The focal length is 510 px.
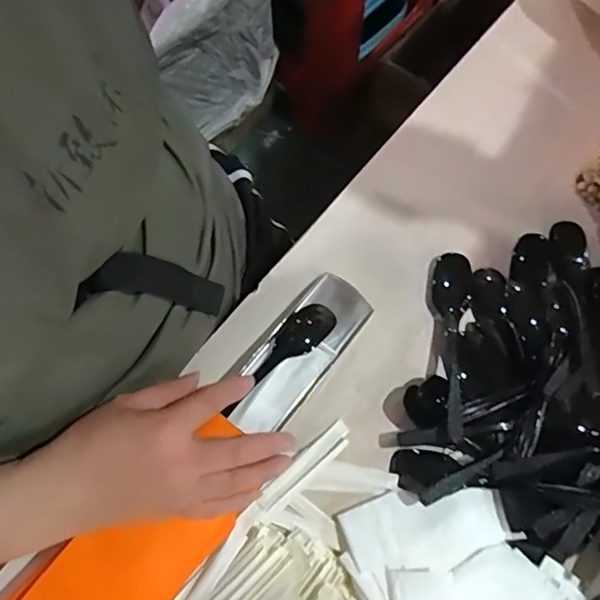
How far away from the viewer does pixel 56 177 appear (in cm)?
22.9

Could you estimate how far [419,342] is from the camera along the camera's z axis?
1.441ft

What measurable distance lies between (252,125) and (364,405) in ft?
2.79

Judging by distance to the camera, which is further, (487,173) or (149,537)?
(487,173)

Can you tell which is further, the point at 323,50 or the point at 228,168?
the point at 323,50

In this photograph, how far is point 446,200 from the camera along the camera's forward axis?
452 millimetres

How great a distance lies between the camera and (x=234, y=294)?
1.505 feet

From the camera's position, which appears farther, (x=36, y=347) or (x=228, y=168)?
(x=228, y=168)

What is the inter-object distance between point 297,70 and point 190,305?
2.519ft

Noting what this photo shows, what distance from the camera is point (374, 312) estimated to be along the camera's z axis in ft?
1.45

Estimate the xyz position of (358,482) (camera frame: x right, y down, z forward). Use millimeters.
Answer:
(47, 147, 414)

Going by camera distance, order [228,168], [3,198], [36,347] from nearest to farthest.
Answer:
[3,198]
[36,347]
[228,168]

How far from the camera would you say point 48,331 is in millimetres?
274

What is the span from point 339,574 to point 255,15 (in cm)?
74.5

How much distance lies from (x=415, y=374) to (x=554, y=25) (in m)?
0.36

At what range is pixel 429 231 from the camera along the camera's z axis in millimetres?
450

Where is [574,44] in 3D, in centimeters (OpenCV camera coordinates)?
(25.8, -24.0, 48.1)

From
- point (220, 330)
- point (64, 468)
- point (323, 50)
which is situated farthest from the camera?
point (323, 50)

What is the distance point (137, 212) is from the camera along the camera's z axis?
291mm

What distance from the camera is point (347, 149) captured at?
3.427ft

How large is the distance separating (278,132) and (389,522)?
2.915ft

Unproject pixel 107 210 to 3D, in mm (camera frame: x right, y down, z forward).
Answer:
(-99, -46, 264)

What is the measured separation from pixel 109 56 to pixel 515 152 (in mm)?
362
